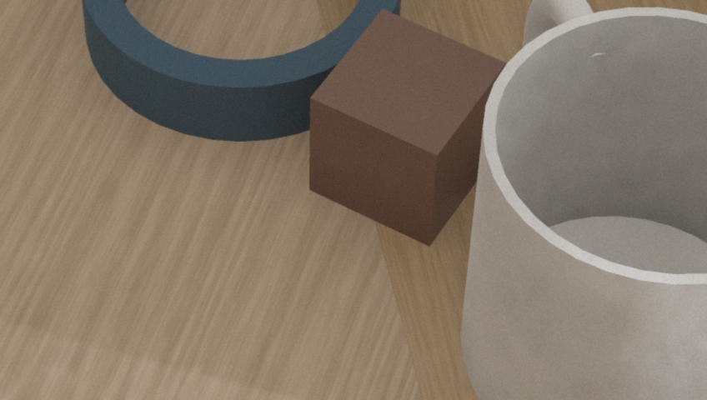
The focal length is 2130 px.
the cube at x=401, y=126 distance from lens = 58.6 centimeters
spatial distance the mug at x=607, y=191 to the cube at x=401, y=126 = 6.5 centimeters
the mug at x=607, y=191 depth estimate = 60.6 centimeters
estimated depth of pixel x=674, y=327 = 50.9 centimeters
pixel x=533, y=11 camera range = 58.8 centimeters
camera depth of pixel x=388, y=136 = 58.5 centimeters
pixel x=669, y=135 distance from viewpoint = 58.5 centimeters
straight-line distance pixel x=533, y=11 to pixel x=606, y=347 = 11.2 centimeters
